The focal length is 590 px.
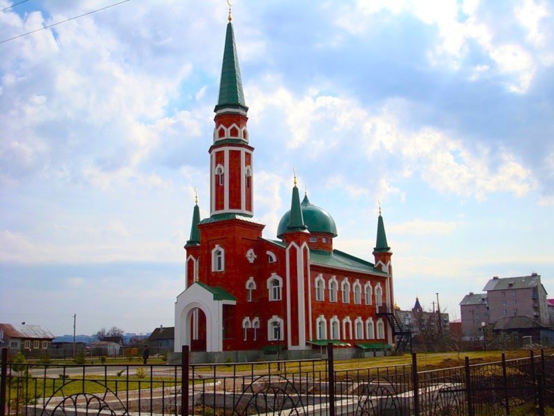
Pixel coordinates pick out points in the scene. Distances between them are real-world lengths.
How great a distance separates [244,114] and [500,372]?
3127 cm

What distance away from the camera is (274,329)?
39.9 metres

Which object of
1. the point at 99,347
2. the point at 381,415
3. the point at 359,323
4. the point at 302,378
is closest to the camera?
the point at 381,415

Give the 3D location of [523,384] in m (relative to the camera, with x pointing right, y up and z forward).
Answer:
(6.17, -4.42, 14.73)

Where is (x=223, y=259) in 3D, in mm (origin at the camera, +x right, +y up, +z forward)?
(-3580, -3442, 39750)

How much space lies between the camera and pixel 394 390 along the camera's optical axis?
482 inches

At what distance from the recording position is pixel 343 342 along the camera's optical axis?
4309 cm

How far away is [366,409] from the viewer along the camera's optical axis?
453 inches

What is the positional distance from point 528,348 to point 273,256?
1923 cm

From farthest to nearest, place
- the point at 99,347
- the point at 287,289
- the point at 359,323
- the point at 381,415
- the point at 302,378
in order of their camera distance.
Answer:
the point at 99,347 > the point at 359,323 > the point at 287,289 > the point at 302,378 > the point at 381,415

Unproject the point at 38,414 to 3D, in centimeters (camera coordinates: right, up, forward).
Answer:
(-499, -433, 1235)

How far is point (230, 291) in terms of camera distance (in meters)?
38.9

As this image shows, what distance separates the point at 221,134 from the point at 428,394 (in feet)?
106

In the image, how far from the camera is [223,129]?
4209 cm

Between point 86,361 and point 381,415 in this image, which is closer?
point 381,415

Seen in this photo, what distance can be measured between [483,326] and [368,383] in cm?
4197

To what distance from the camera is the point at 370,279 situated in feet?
160

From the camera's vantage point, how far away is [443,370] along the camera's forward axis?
12.0 m

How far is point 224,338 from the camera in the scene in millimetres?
37938

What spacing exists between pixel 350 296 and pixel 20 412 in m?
35.0

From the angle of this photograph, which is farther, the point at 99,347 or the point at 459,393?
the point at 99,347

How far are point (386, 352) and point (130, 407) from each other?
3548 cm

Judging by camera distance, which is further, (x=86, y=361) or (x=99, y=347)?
(x=99, y=347)
